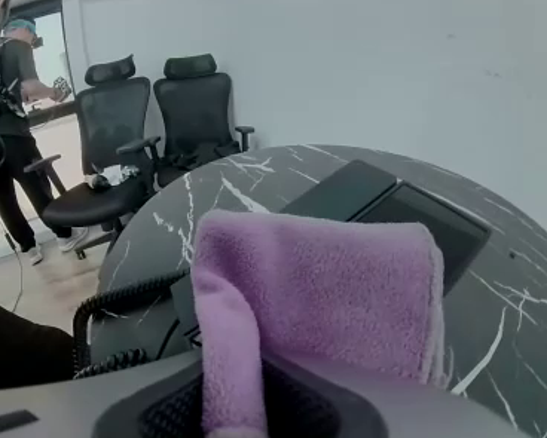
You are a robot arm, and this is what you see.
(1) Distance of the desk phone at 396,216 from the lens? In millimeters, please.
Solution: around 144 mm
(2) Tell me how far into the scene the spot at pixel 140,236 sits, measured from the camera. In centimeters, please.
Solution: around 24.7 cm
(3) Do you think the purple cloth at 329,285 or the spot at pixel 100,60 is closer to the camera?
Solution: the purple cloth at 329,285
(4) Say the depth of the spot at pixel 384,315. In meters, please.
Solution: around 0.093 m
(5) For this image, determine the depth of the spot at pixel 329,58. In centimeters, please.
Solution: around 78.8 cm
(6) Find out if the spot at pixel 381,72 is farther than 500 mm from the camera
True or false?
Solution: true
